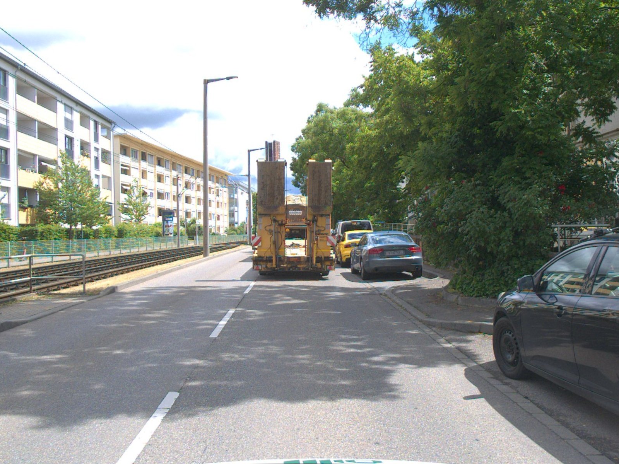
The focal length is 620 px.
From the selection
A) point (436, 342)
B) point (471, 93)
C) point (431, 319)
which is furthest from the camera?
point (471, 93)

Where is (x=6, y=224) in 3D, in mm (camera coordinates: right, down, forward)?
(-18669, -422, 38222)

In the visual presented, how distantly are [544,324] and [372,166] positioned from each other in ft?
108

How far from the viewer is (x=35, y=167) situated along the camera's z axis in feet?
167

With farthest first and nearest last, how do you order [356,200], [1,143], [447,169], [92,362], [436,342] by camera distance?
[1,143] > [356,200] > [447,169] > [436,342] > [92,362]

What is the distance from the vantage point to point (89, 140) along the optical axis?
63213mm

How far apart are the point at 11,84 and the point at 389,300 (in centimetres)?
4214

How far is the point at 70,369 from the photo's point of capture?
22.2ft

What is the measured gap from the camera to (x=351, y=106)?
43.2 meters

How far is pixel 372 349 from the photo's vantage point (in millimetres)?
8055

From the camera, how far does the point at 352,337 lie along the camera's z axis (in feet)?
29.2

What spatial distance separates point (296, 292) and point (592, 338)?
418 inches

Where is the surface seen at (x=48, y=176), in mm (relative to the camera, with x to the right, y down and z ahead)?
(-20914, -4208, 49823)

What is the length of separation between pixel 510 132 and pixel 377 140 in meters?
22.1

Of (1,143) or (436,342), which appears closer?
(436,342)

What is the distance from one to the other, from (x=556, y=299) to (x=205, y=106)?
31613 mm

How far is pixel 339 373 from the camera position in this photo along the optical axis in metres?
6.70

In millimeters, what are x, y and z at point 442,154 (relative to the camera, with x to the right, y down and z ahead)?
(2423, -1355, 11402)

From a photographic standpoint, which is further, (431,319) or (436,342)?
(431,319)

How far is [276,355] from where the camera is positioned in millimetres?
7657

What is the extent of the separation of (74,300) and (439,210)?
25.5ft

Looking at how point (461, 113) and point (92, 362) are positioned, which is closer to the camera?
point (92, 362)

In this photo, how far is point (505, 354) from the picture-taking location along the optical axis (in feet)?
22.0
